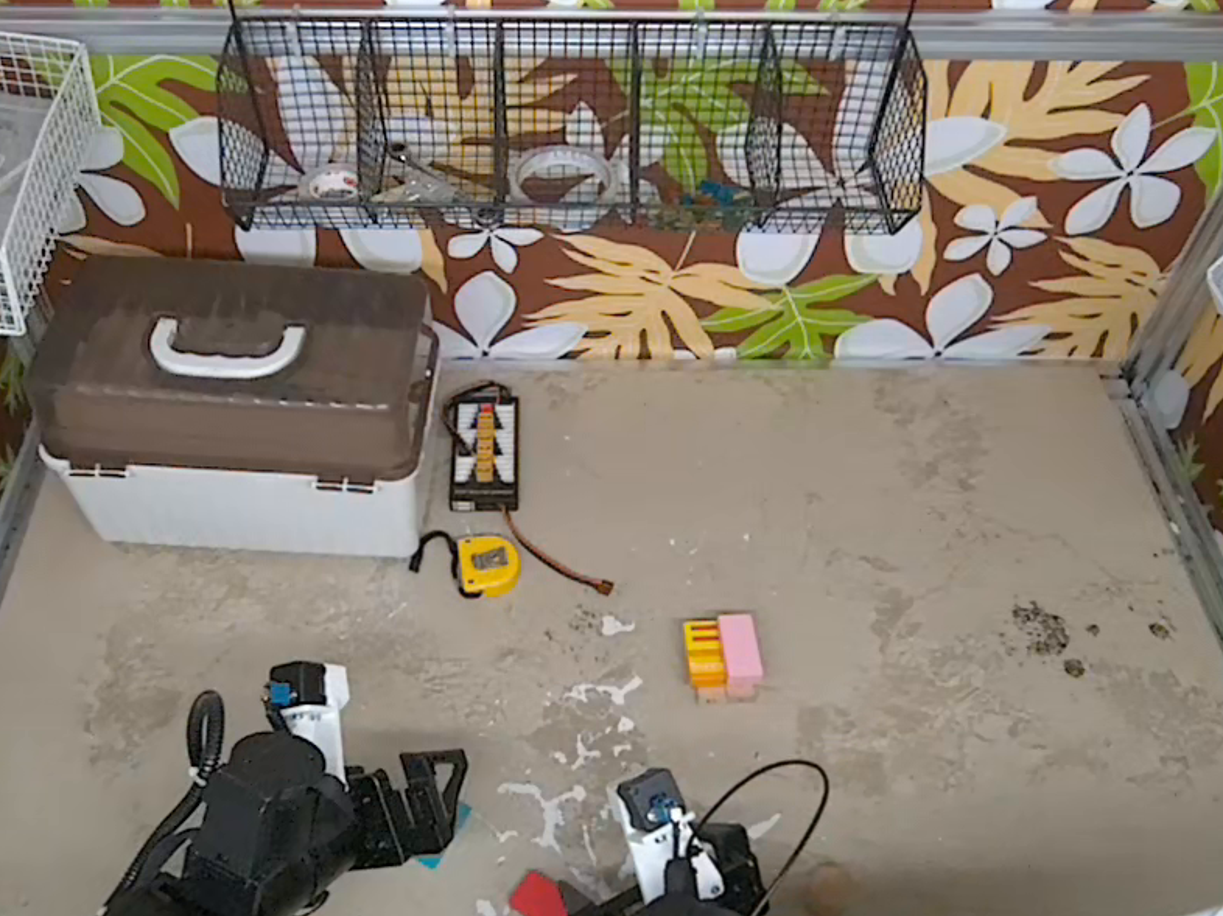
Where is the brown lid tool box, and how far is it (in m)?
(237, 445), 0.973 m
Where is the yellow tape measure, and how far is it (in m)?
(490, 566), 1.044 m
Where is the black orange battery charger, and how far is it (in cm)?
(483, 444), 114.2 cm
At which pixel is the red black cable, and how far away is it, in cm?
(599, 583), 105.1 cm
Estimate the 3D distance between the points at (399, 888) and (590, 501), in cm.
40.6
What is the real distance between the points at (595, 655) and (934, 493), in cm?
38.9
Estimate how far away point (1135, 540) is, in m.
1.100
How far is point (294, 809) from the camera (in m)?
0.656
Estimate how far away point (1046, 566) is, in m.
1.070
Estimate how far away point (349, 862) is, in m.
0.748
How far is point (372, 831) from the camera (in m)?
0.755
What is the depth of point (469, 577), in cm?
103.7
